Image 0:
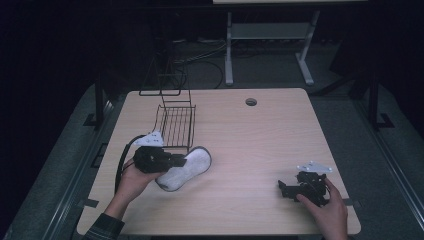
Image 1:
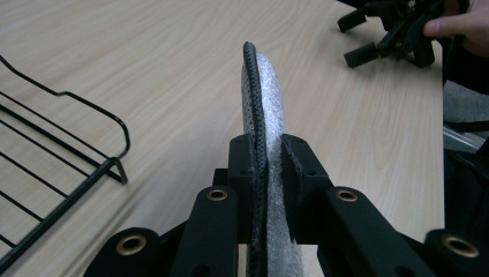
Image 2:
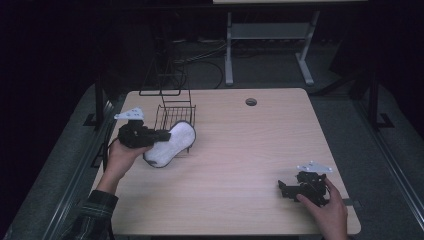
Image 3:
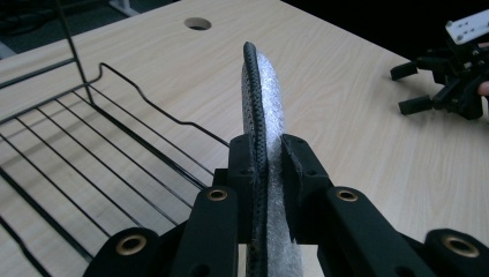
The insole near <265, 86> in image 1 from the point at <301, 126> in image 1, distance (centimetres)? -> 16.5
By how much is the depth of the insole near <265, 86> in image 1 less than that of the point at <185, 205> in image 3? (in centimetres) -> 11.2
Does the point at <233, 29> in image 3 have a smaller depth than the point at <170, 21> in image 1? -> no
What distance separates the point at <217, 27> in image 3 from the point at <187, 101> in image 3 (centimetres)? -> 21.3
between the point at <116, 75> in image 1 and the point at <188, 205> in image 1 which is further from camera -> point at <116, 75> in image 1
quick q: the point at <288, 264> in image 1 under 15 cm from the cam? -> yes
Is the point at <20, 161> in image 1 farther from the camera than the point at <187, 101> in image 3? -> no
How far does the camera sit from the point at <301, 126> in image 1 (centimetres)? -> 28.1
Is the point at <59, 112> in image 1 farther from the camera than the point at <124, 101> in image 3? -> no
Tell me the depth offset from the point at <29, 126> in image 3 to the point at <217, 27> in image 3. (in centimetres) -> 20.4
